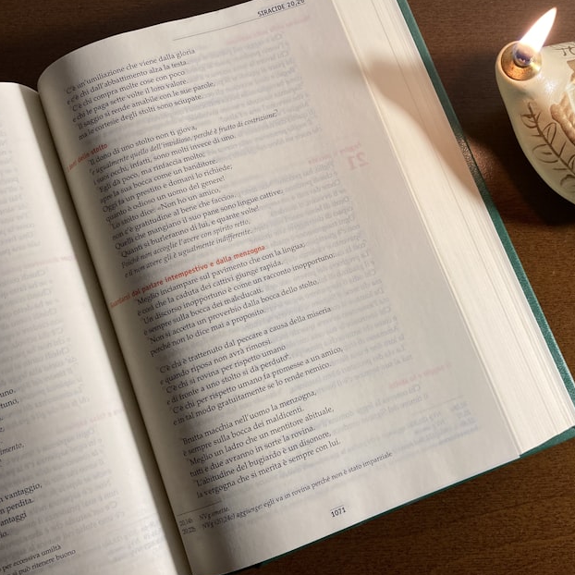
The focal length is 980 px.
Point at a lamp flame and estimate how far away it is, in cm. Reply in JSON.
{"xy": [533, 40], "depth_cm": 36.3}
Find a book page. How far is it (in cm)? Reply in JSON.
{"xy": [270, 277], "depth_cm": 36.7}
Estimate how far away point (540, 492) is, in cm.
37.8
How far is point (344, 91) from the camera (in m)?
0.391
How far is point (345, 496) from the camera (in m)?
0.357
